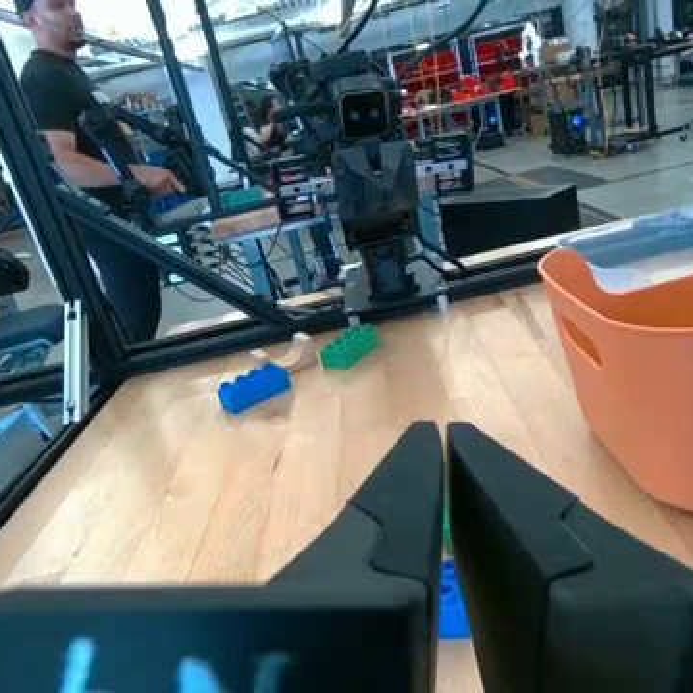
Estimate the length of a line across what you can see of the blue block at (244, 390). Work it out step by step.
Actual size ≈ 6.6 cm
Opposite edges: (222, 401), (285, 373)
Size in the image = sqrt((285 - 222)^2 + (401 - 373)^2) = 69 px
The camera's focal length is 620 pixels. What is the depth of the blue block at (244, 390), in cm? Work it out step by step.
Depth = focal length * actual size / size in the image = 620 * 6.6 / 69 = 59.3 cm
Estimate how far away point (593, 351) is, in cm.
35.3
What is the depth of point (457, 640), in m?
0.289
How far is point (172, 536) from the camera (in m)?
0.418
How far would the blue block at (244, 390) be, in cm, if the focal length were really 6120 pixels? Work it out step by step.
Depth = focal length * actual size / size in the image = 6120 * 6.6 / 69 = 585.4 cm
